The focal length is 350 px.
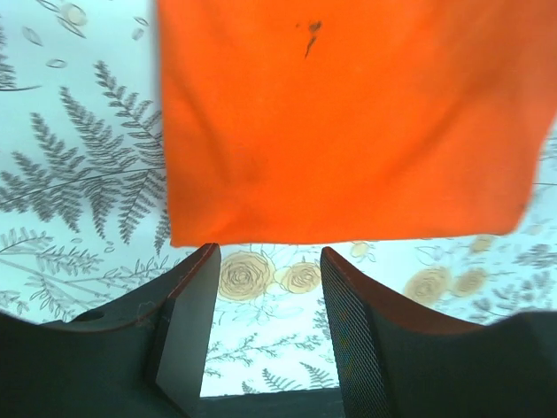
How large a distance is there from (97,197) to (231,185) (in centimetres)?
6.9

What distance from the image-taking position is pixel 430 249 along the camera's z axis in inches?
9.95

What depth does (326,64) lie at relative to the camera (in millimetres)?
163

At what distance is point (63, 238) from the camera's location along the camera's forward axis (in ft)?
0.586

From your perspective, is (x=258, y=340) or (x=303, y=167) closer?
(x=303, y=167)

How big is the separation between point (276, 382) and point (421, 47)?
0.252m

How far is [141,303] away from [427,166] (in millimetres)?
171

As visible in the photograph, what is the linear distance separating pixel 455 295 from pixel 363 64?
0.690 ft

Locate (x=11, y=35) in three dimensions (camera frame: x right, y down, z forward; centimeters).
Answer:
(-10.8, -7.0, 13.6)

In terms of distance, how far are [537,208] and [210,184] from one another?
24.7 cm

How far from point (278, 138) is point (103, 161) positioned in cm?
8.7

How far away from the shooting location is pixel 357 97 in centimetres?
17.3

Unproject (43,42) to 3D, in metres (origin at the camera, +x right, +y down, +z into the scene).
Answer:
(-0.097, -0.069, 0.140)

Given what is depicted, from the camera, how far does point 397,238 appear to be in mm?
213

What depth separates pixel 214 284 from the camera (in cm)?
14.1

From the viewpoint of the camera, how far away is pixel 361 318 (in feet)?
0.264

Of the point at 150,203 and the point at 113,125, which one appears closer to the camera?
the point at 113,125

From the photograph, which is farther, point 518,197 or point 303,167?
point 518,197

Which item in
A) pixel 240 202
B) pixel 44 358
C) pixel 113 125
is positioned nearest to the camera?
pixel 44 358

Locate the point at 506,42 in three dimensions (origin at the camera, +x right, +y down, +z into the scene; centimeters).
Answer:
(11.9, -8.7, 18.3)

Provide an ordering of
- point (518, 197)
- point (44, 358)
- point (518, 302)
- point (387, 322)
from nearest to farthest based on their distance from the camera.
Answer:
point (44, 358)
point (387, 322)
point (518, 197)
point (518, 302)

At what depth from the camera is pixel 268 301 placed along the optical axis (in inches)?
9.26

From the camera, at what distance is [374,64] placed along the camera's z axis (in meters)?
0.167
